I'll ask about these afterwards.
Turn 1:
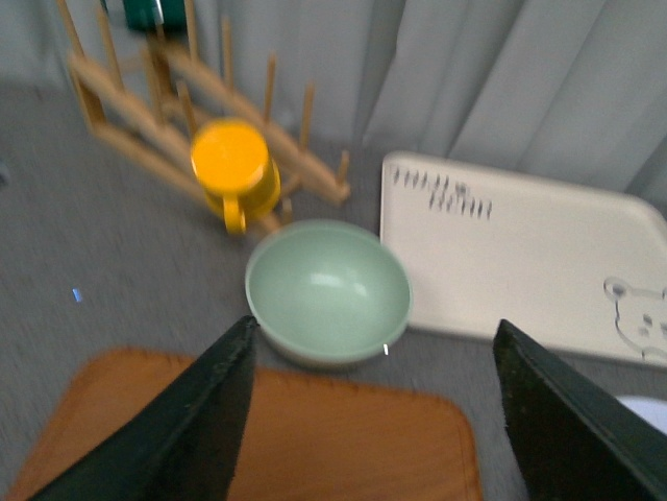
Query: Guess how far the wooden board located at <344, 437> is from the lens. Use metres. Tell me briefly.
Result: Roughly 0.301 metres.
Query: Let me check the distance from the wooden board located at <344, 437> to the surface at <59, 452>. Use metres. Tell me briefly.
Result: I get 0.188 metres.
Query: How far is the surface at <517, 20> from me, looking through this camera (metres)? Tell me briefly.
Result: 0.455 metres or so.
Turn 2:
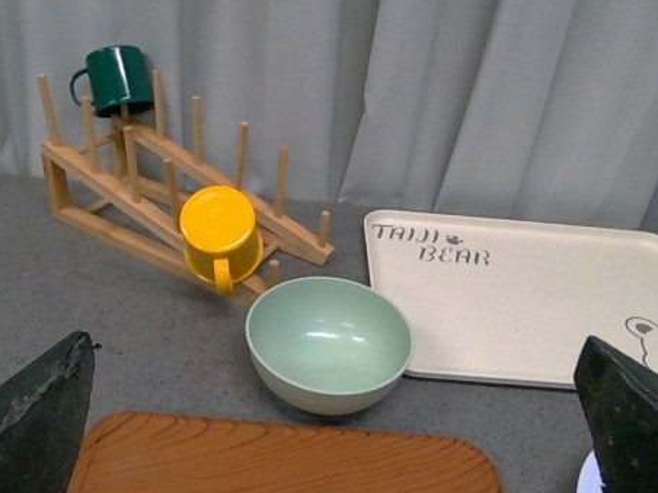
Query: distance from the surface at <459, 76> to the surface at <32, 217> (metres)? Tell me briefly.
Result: I get 0.533 metres.
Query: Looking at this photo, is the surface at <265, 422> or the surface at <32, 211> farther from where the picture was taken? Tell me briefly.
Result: The surface at <32, 211> is farther.
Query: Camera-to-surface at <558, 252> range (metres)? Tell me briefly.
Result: I'd estimate 0.734 metres.
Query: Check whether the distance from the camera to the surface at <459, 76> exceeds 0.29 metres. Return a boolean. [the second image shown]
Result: true
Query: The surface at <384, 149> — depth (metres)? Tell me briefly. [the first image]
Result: Its depth is about 0.603 metres.
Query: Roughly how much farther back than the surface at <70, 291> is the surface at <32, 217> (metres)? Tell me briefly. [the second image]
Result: Around 0.109 metres, I think.
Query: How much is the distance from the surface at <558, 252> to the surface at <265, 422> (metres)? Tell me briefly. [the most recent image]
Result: Around 0.457 metres, point to point.
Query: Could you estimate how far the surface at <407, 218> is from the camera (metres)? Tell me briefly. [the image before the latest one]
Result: It's 0.499 metres away.
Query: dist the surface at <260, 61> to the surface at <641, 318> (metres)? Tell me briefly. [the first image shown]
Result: My estimate is 0.537 metres.
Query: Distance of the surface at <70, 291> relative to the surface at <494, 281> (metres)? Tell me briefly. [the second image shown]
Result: Around 0.450 metres, point to point.
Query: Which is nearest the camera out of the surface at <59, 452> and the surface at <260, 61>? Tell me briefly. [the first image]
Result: The surface at <59, 452> is nearer the lens.
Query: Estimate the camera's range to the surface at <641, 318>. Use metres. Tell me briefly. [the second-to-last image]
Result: 0.447 metres, roughly.
